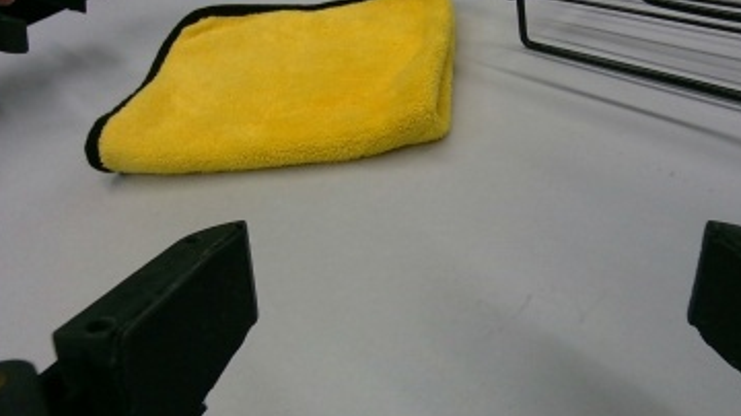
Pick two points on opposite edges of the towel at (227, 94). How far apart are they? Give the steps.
Actual size ~ 21.0 cm
Edges: (95, 124), (453, 45)
Size in pixels = sqrt((453 - 95)**2 + (124 - 45)**2) = 367 px
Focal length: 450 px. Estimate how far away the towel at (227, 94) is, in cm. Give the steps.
Depth = focal length * actual size / size in pixels = 450 * 21.0 / 367 = 25.7 cm
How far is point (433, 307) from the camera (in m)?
0.163
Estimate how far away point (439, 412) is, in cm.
13.8
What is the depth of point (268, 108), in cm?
24.5
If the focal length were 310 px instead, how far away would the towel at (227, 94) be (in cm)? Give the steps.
Depth = focal length * actual size / size in pixels = 310 * 21.0 / 367 = 17.7 cm
